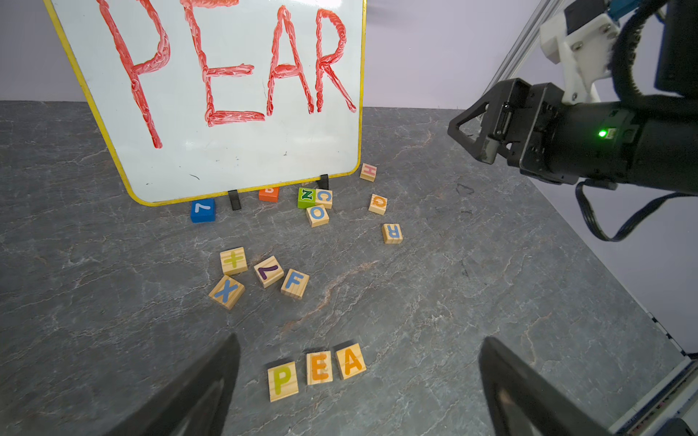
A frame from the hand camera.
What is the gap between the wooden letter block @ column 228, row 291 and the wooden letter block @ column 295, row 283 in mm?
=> 49 mm
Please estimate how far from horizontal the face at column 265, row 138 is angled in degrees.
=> 64 deg
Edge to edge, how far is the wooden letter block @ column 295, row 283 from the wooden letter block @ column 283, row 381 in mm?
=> 72 mm
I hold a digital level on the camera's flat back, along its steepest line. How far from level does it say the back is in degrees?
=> 38 deg
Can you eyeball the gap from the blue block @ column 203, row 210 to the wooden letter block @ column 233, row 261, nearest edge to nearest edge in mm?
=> 60 mm
